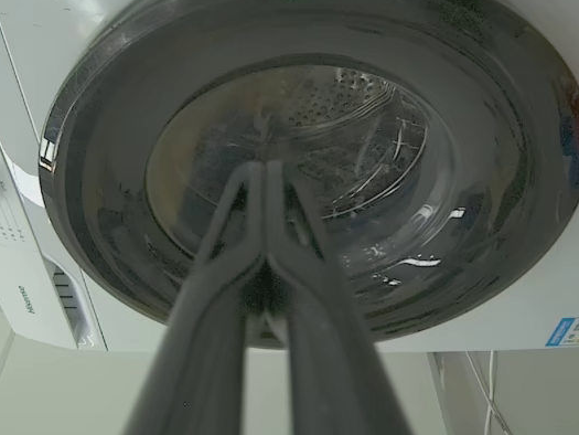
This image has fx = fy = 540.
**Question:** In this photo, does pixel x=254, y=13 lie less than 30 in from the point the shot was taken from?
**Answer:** yes

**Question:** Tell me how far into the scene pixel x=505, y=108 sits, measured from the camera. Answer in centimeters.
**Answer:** Its depth is about 42.9 cm.

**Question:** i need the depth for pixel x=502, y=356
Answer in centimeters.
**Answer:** Roughly 129.9 cm.

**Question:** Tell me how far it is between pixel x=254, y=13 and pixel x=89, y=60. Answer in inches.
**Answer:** It's about 4.8 in.

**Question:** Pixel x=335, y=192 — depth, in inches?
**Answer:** Somewhere near 24.2 in.

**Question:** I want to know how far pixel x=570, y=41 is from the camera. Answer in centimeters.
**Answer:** About 43.5 cm from the camera.

